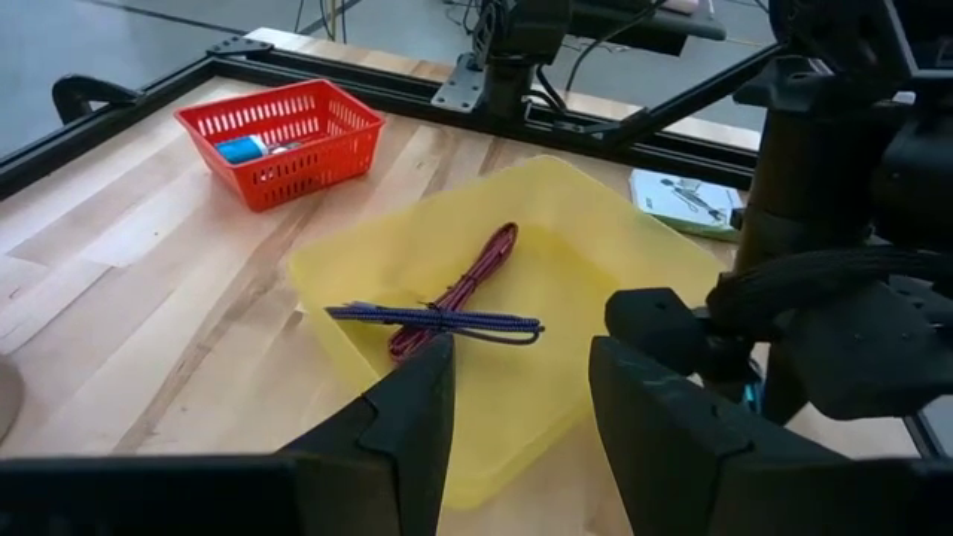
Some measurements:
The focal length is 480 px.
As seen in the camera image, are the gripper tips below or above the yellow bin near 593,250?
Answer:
Below
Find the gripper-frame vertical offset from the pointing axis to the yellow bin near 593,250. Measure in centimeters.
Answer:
7.5 down
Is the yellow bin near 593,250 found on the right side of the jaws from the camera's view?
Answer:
Yes
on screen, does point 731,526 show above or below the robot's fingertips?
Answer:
Below
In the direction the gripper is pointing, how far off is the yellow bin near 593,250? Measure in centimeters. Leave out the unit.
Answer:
31.9
